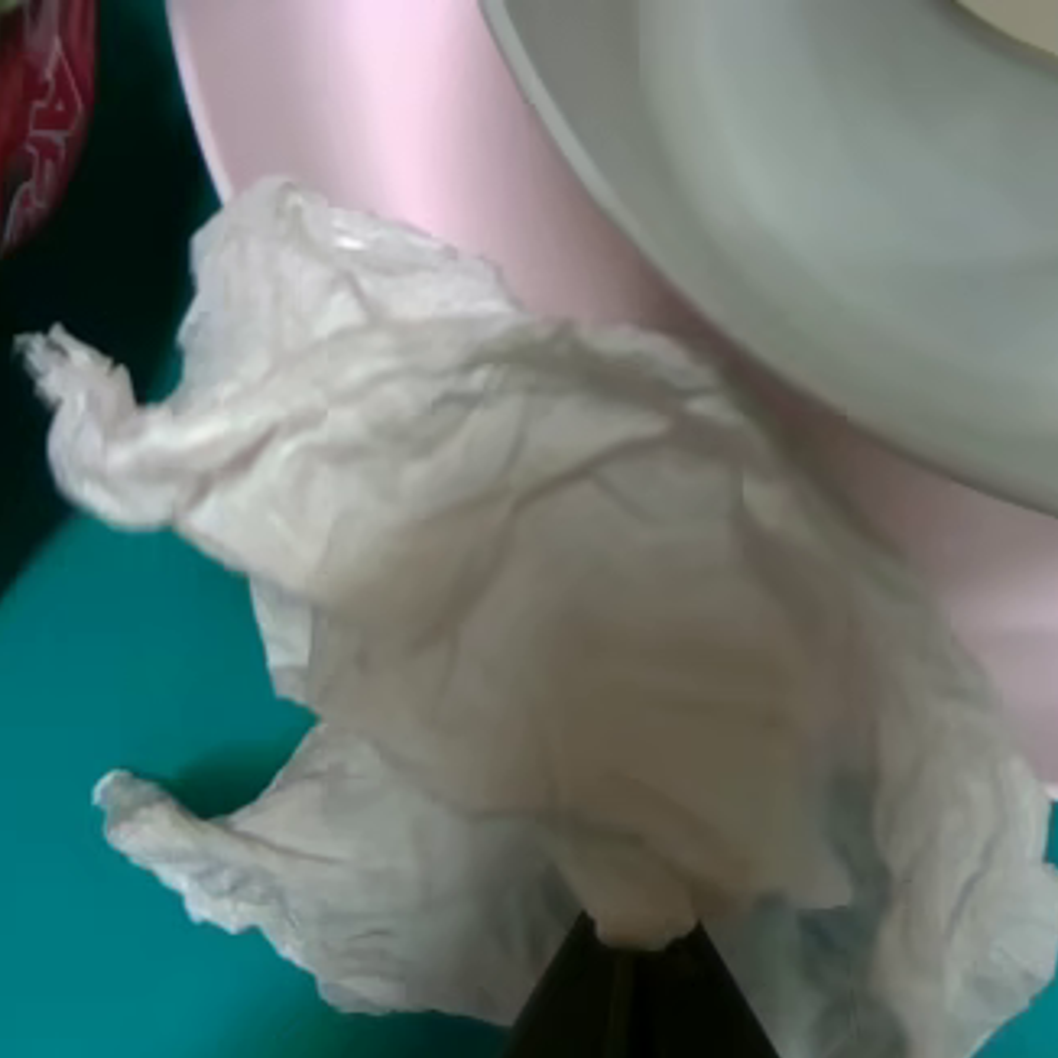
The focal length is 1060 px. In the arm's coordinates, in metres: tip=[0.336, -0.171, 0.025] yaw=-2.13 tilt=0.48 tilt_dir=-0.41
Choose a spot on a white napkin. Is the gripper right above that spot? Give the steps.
White napkin: pixel (634, 679)
Where the gripper would land: (652, 882)
Offset right in the image ≈ -0.001 m
Offset up in the image ≈ 0.026 m
Image right, in the arm's axes = (cos(yaw), sin(yaw)) = (cos(-2.13), sin(-2.13)) = (-0.531, -0.848)
Image up, in the arm's axes = (-sin(yaw), cos(yaw)) = (0.848, -0.531)
Move = offset right × image right + offset up × image up = -0.001 × (-0.531, -0.848) + 0.026 × (0.848, -0.531) = (0.023, -0.013) m
New position = tip + move = (0.336, -0.171) + (0.023, -0.013) = (0.359, -0.184) m
Distance to move = √(0.023² + (-0.013)²) = 0.026 m
Lined up (within 0.02 m)? 0.026 ≥ 0.02, so no
